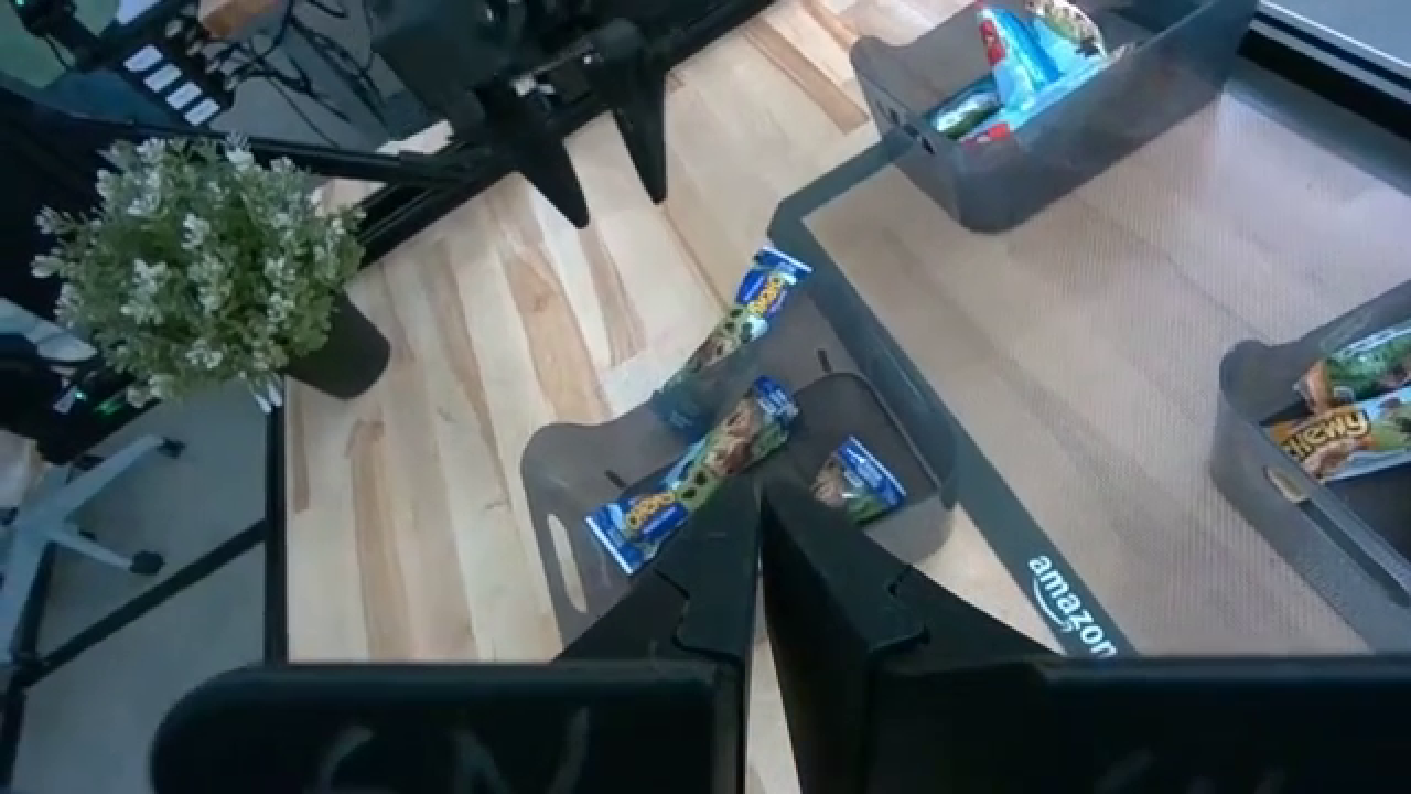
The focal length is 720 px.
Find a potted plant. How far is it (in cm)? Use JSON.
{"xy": [208, 263], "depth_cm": 43.0}
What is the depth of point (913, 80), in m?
0.468
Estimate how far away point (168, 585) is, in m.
1.827
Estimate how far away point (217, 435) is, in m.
2.082
